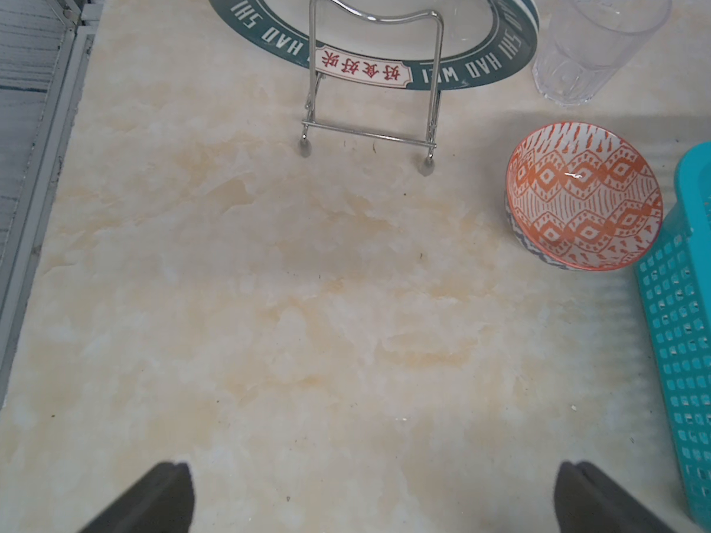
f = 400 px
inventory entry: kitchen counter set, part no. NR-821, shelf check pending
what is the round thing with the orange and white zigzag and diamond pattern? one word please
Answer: bowl
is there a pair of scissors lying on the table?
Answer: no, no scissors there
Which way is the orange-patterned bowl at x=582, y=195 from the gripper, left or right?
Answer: Right
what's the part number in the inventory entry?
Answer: it's NR-821
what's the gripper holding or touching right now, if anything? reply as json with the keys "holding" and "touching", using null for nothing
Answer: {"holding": null, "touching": null}
